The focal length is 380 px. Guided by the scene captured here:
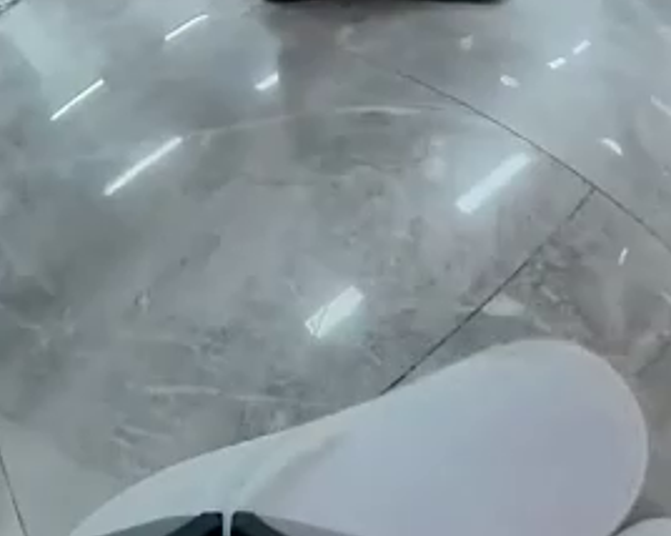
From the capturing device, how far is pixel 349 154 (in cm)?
25.1

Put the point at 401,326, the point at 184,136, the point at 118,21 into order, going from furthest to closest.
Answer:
the point at 118,21 > the point at 184,136 > the point at 401,326

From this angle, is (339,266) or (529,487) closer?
(529,487)

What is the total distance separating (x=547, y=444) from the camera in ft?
0.471

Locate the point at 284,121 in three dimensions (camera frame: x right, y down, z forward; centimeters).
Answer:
(-3.4, -10.8, 27.5)

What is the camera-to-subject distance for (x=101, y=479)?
14.3cm

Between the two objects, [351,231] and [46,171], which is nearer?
[351,231]

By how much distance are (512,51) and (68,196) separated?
38.7 cm

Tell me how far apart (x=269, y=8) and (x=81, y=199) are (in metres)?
0.304

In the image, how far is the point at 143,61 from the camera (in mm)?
365

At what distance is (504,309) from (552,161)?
117 mm

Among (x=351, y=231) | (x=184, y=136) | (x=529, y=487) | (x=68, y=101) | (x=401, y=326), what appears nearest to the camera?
(x=529, y=487)

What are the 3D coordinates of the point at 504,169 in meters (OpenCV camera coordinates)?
(0.105, -0.062, 0.238)

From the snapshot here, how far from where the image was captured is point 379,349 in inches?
7.07

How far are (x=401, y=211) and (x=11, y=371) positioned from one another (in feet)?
0.856

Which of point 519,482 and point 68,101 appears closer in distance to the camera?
point 519,482

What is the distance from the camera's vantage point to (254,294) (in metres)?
0.198

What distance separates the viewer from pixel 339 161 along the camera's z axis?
24.8 cm

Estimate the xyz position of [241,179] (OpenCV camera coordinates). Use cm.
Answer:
(-6.0, -6.0, 24.6)

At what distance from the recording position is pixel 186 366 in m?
0.176

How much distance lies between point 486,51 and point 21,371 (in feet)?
1.409

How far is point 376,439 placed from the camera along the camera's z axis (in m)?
0.142

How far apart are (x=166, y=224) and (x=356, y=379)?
0.155 meters
